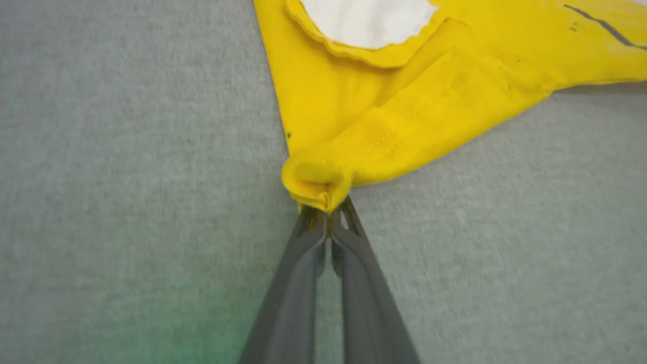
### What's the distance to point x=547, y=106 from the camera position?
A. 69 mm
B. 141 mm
B

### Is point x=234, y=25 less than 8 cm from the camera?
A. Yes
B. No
B

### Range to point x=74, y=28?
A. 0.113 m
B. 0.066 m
A

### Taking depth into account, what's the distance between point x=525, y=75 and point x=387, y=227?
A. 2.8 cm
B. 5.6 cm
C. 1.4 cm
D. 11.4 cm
D

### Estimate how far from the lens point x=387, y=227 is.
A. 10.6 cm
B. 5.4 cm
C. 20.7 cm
A

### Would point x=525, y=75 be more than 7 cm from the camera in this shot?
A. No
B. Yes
B

